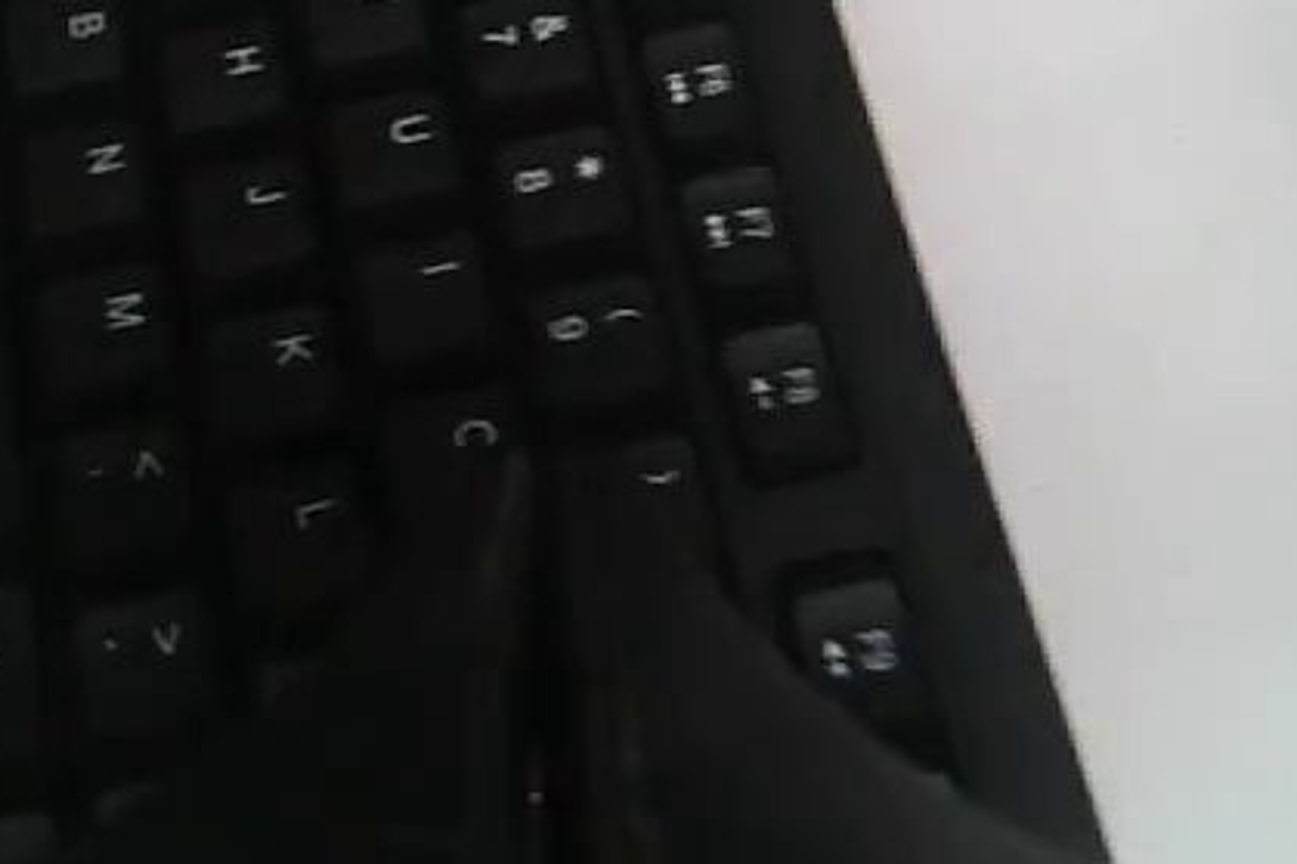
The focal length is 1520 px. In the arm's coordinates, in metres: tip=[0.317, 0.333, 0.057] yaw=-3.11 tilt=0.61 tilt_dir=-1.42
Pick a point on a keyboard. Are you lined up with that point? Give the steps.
Keyboard: pixel (292, 94)
Where the gripper would land if lowered straight down: (568, 625)
Offset right in the image ≈ -0.034 m
Offset up in the image ≈ 0.063 m
Image right, in the arm's axes = (cos(yaw), sin(yaw)) = (cos(-3.11), sin(-3.11)) = (-1.000, -0.032)
Image up, in the arm's axes = (-sin(yaw), cos(yaw)) = (0.032, -1.000)
Move = offset right · image right + offset up · image up = -0.034 · (-1.000, -0.032) + 0.063 · (0.032, -1.000) = (0.036, -0.062) m
Goal = tip + move = (0.317, 0.333) + (0.036, -0.062) = (0.353, 0.271) m
Length of the move = √(0.036² + (-0.062)²) = 0.072 m
Lined up (within 0.02 m)? 0.072 ≥ 0.02, so no
